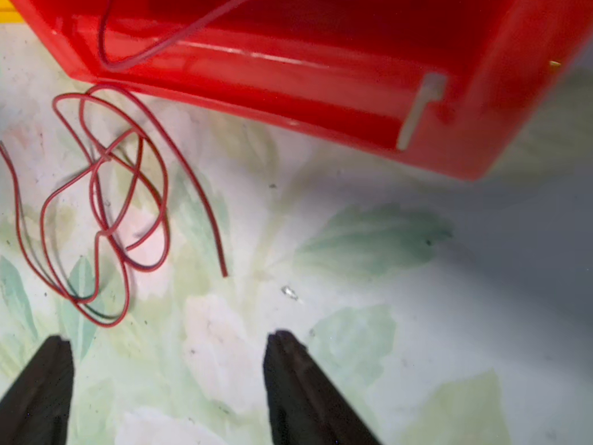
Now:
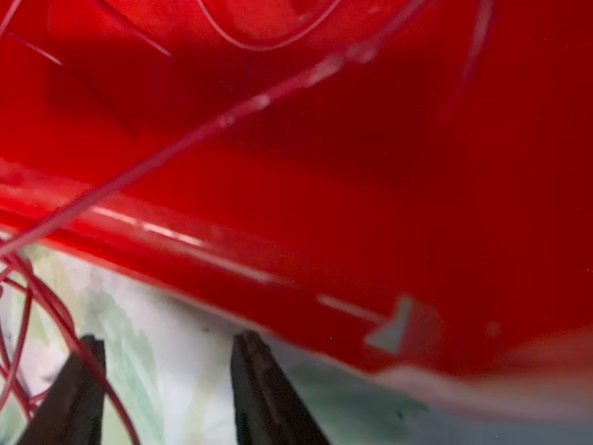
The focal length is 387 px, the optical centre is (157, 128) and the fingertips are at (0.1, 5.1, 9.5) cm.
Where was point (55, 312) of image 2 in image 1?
[147, 181]
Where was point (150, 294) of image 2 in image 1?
[228, 159]
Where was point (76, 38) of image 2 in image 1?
out of view
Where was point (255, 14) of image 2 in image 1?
out of view
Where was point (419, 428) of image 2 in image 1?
[443, 250]
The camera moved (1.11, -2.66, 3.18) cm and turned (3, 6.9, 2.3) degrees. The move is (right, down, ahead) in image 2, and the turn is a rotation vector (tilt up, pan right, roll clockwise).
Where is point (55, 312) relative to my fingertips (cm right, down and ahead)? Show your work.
Same point in image 1: (147, 181)
Lens distortion: small
With the camera's turn undone = (147, 181) rotated by (-3, -6.9, -2.3) degrees = (102, 204)
Parallax in y = 204 - 312 = -108 px
Pixels from centre = 204 - 128 = 76 px
Depth = (focal length * move down - pixels from centre * move ahead) / parallax = (387 * (-2.66) - 76 * 3.18) / (-108) = (-1029.42 - 241.68) / (-108) = -1271.1 / (-108) = 11.8 cm
Right of the camera ~ -3.1 cm
Down from the camera ~ 5.2 cm
From the fingertips = (right, down, depth) - fingertips = (-3.1, 5.2, 11.8) - (0.1, 5.1, 9.5) = (-3.2, 0.1, 2.3) cm
Would closing now pinch that exact spot? no
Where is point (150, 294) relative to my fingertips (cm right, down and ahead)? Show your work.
Same point in image 1: (228, 159)
Lens distortion: small
With the camera's turn undone = (228, 159) rotated by (-3, -6.9, -2.3) degrees = (182, 177)
Parallax in y = 177 - 294 = -117 px
Pixels from centre = 177 - 128 = 49 px
Depth = (focal length * move down - pixels from centre * move ahead) / parallax = (387 * (-2.66) - 49 * 3.18) / (-117) = (-1029.42 - 155.82) / (-117) = -1185.24 / (-117) = 10.1 cm
Right of the camera ~ -0.2 cm
Down from the camera ~ 4.1 cm
From the fingertips = (right, down, depth) - fingertips = (-0.2, 4.1, 10.1) - (0.1, 5.1, 9.5) = (-0.3, -1.0, 0.6) cm
Would closing now pinch that exact spot? maybe
